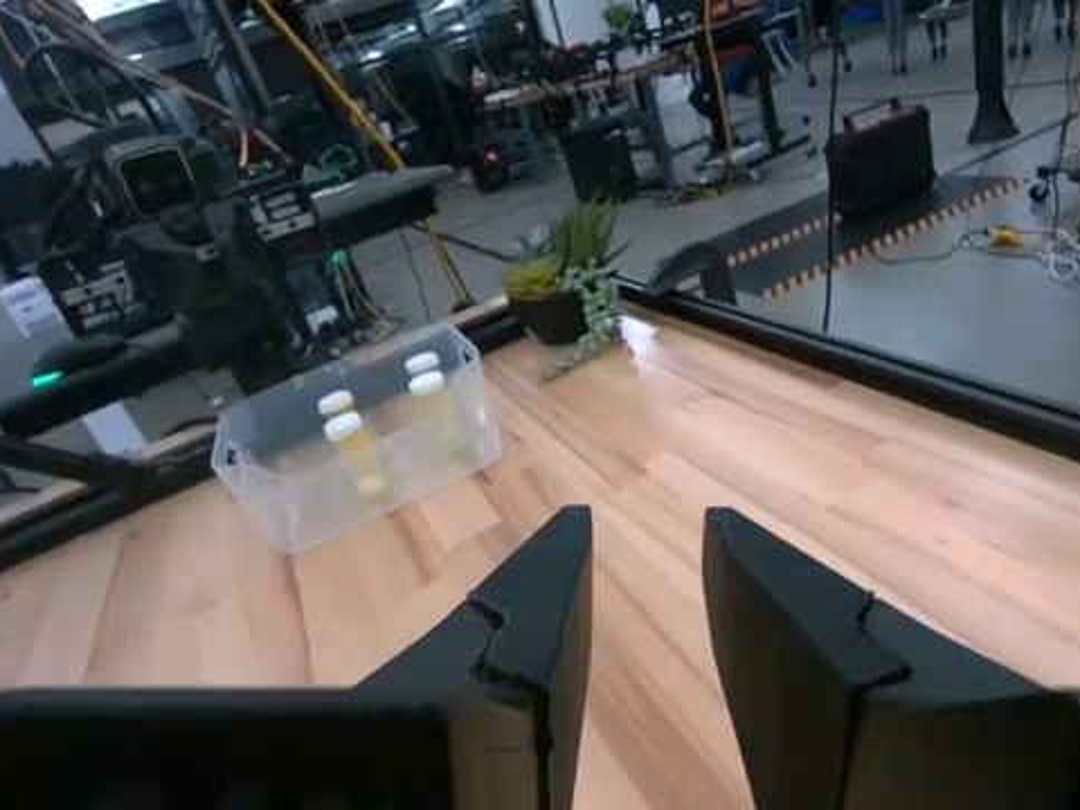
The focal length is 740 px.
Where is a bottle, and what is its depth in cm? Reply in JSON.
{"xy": [345, 428], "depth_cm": 52.1}
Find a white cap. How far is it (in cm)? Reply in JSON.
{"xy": [424, 361], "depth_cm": 59.5}
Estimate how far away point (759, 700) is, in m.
0.083
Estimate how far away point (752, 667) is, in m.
0.085
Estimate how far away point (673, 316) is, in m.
0.707
